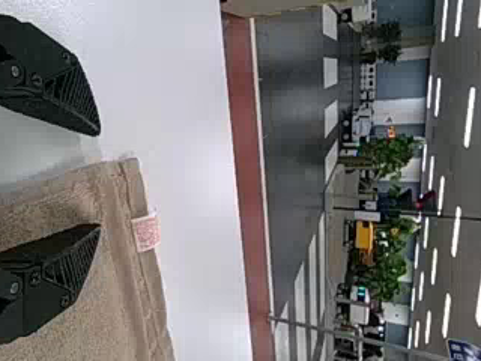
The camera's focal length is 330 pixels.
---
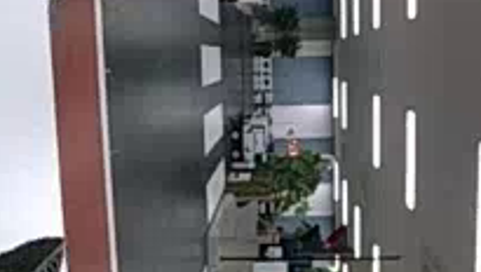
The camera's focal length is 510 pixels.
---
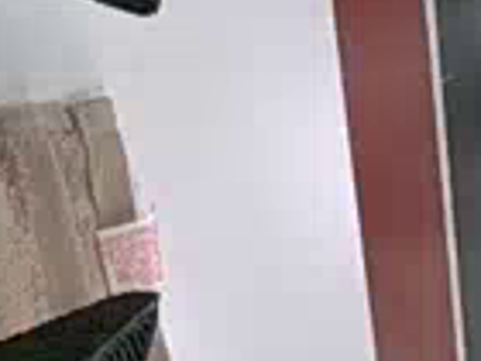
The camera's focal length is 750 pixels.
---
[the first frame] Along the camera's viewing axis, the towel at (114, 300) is 0.21 meters out.
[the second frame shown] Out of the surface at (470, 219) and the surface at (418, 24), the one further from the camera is the surface at (418, 24).
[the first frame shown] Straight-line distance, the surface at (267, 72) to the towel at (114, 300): 3.14 meters.
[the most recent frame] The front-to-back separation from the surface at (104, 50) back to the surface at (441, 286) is 2.82 meters.
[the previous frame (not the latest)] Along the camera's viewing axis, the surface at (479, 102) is 4.11 meters out.
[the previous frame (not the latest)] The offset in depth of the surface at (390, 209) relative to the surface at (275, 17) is -3.50 meters.
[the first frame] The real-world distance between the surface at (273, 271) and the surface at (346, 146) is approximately 6.18 meters.
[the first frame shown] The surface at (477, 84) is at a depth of 6.77 meters.
